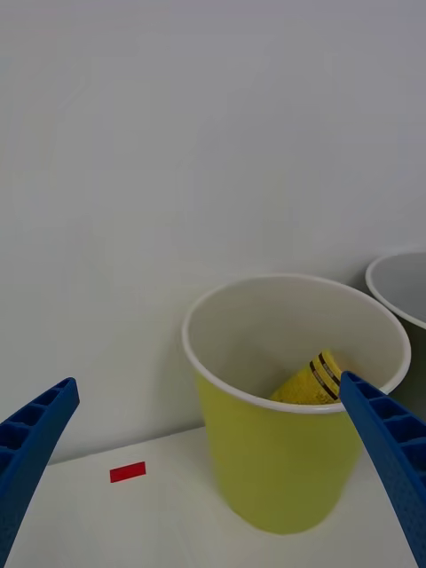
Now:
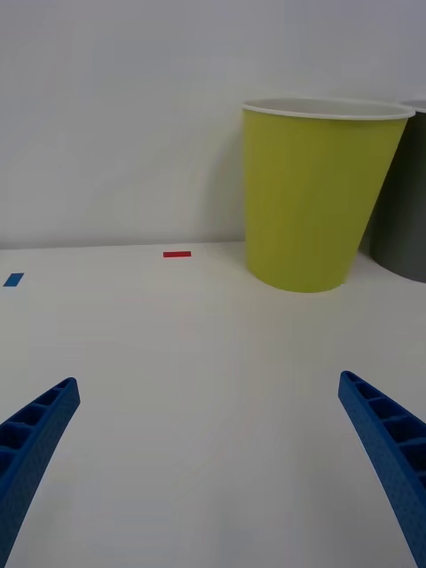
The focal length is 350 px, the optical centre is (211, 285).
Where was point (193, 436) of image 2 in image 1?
out of view
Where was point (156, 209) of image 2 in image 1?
[94, 414]
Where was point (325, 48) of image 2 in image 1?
[278, 223]
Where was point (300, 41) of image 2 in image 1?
[248, 220]
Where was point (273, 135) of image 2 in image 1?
[236, 411]
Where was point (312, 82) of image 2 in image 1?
[268, 258]
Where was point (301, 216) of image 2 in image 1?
[283, 478]
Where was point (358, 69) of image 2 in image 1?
[319, 237]
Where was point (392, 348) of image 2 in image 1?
out of view
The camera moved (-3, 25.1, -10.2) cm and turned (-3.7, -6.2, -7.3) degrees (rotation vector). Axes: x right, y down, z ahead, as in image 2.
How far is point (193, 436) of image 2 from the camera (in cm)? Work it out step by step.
Match in image 1: out of view, so can't triangulate
Depth ≈ 29.3 cm
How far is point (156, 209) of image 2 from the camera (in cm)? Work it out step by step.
Match in image 1: (94, 414)
Lens distortion: small
With the camera's turn undone = (94, 414) rotated by (3.7, 6.2, 7.3) degrees = (123, 373)
Shift in y = 373 - 209 = 164 px
Pixels from centre = 373 - 285 = 88 px
Depth = (focal length × move down - pixels from centre × move ahead) / shift = (350 × 25.1 - 88 × (-10.2)) / 164 = (8785 - (-897.6)) / 164 = 9682.6 / 164 = 59.0 cm
